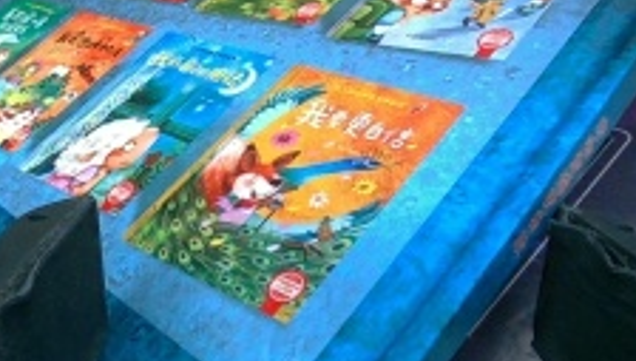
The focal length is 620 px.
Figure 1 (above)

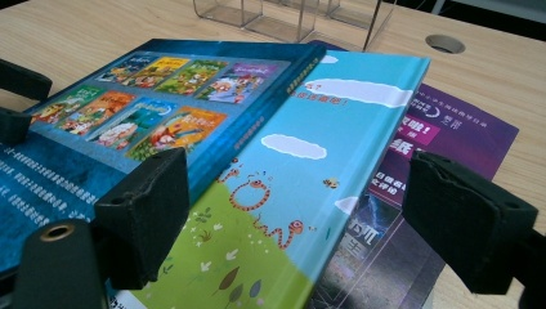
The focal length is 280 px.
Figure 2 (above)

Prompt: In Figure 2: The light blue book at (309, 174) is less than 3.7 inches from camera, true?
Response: No.

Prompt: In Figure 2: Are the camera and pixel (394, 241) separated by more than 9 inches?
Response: No.

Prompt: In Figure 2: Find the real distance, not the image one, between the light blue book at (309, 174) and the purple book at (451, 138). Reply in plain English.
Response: In the real scene, the light blue book at (309, 174) and the purple book at (451, 138) are separated by 4.8 inches, point to point.

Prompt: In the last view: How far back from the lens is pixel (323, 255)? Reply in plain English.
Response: As far as I can tell, pixel (323, 255) is 4.2 inches from the camera.

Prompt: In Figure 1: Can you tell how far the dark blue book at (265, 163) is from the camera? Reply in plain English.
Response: Looking through the camera, the dark blue book at (265, 163) is about 4.1 inches away.

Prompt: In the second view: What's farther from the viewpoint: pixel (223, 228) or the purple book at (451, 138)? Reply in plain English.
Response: For pixel (223, 228) versus the purple book at (451, 138), the deeper object is the purple book at (451, 138).

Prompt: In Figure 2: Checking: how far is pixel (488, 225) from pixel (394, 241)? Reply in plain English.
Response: Measured point to point, pixel (488, 225) and pixel (394, 241) are 3.3 inches apart.

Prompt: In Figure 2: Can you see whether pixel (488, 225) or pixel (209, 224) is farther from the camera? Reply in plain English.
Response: When pixel (488, 225) and pixel (209, 224) are compared by camera distance, the farther is pixel (209, 224).

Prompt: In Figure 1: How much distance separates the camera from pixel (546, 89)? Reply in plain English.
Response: Measured from the camera, pixel (546, 89) is 3.8 inches away.

